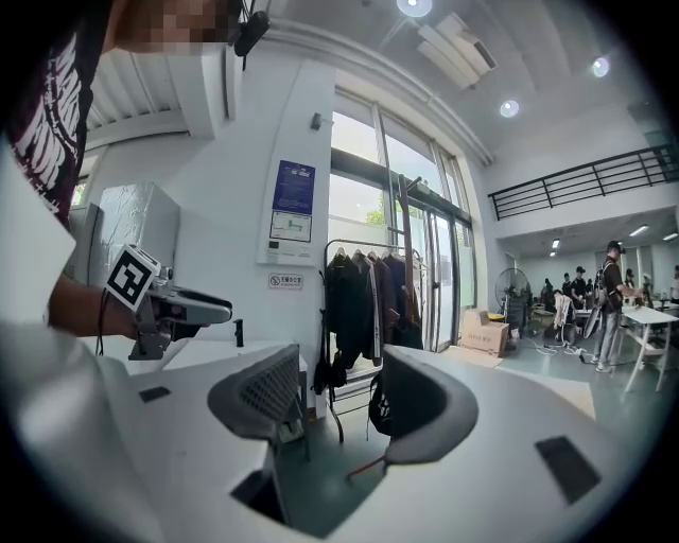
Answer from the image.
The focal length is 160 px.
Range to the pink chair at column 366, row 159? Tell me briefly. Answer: This photo doesn't show any pink chair.
